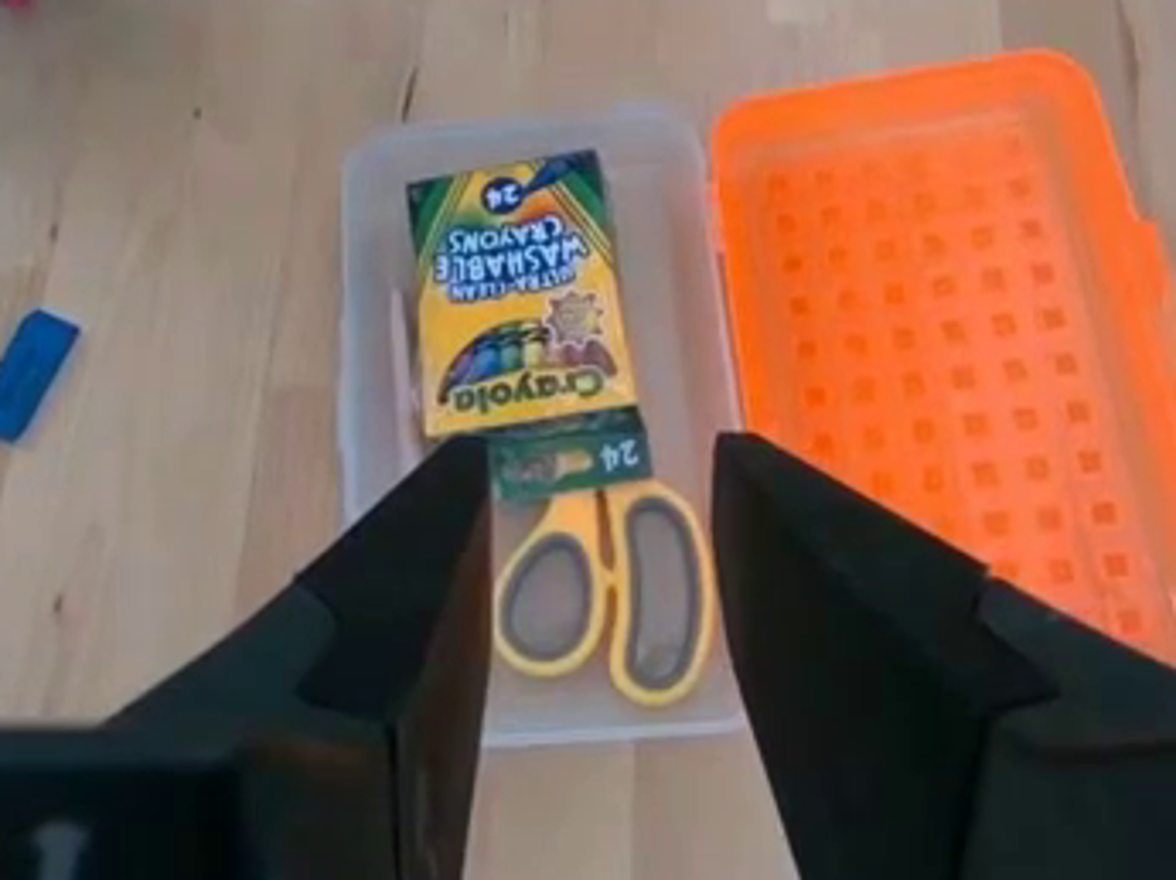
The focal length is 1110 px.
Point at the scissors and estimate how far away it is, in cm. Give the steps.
Position in the image: (618, 533)
Edges: (591, 656), (639, 482)
Span in the image = sqrt((639 - 591)**2 + (656 - 482)**2) = 180 px
Real span ~ 6.0 cm
Depth = focal length * real span / span in the image = 1110 * 6.0 / 180 = 37.0 cm
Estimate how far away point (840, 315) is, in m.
0.401
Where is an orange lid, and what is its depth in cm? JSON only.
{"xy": [966, 366], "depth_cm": 38.7}
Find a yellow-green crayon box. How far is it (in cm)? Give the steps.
Position in the image: (513, 226)
Edges: (418, 307), (617, 280)
Span in the image = sqrt((617 - 418)**2 + (307 - 280)**2) = 201 px
Real span ~ 6.9 cm
Depth = focal length * real span / span in the image = 1110 * 6.9 / 201 = 38.1 cm
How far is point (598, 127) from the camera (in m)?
0.435
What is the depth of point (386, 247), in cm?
41.9
